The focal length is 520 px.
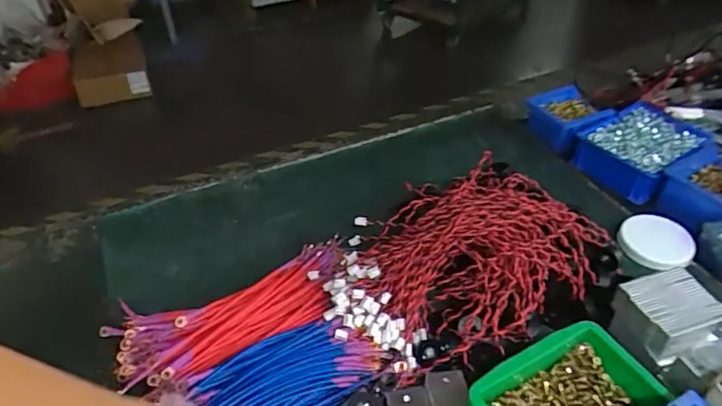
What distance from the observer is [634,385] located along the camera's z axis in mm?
560

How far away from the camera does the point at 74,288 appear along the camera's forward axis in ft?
6.14

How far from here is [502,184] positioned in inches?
30.56

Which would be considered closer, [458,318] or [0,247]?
[458,318]

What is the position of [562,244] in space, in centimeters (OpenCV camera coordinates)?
(25.8, 5.3, 66.5)

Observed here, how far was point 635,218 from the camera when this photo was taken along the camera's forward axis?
0.81 metres

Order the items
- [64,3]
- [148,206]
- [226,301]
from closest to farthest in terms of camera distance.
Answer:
[226,301], [148,206], [64,3]

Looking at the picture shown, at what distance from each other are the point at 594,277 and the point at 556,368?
156 millimetres

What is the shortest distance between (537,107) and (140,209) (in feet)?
2.46

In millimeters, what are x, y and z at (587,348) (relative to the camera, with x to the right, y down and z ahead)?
(258, 166, 592)

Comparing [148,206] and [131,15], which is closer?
[148,206]

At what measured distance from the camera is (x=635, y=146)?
91.1 centimetres

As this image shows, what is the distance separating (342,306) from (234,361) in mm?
138

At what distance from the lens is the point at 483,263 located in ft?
2.03

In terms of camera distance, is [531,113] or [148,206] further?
[531,113]

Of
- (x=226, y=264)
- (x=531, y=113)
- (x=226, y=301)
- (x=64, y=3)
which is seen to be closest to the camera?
(x=226, y=301)

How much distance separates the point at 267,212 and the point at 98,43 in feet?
6.88

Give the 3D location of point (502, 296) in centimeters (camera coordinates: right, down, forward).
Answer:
(16.4, 10.9, 60.3)

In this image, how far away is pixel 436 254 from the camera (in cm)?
62.1

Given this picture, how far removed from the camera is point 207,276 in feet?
2.39

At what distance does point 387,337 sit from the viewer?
1.997ft

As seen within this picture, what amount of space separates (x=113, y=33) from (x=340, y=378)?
8.001 feet

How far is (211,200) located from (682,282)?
670 mm
